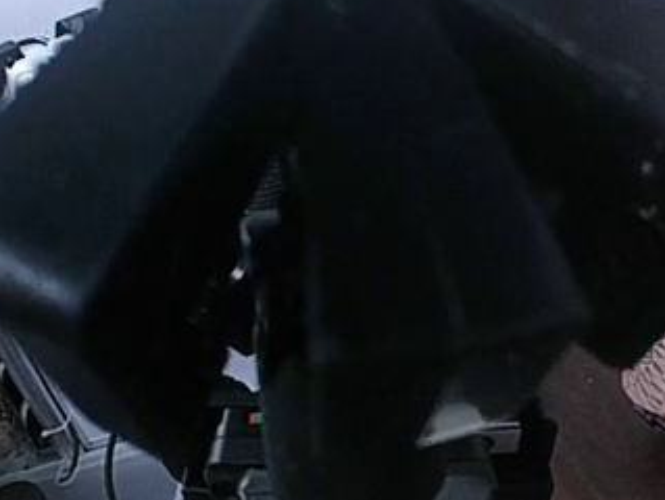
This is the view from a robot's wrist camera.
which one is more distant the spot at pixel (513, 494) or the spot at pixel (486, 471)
spot at pixel (513, 494)
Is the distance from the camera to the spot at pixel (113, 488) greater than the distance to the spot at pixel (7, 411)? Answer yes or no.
no
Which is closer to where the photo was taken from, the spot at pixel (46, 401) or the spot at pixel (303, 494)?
spot at pixel (303, 494)
